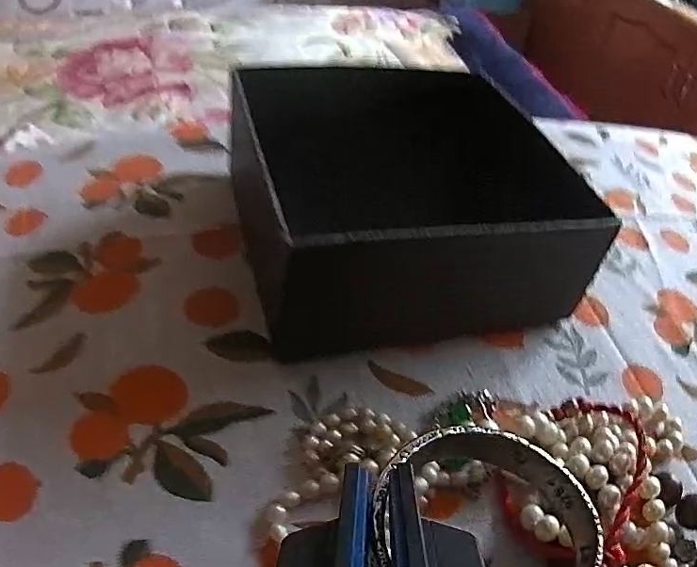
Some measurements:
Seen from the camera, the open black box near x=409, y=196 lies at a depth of 29 centimetres.
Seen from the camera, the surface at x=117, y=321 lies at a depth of 21 centimetres.
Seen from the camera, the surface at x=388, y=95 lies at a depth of 27 centimetres.
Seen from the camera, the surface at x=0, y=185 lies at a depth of 26 centimetres.
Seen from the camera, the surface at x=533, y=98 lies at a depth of 111 centimetres.
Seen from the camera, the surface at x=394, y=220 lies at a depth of 27 centimetres.
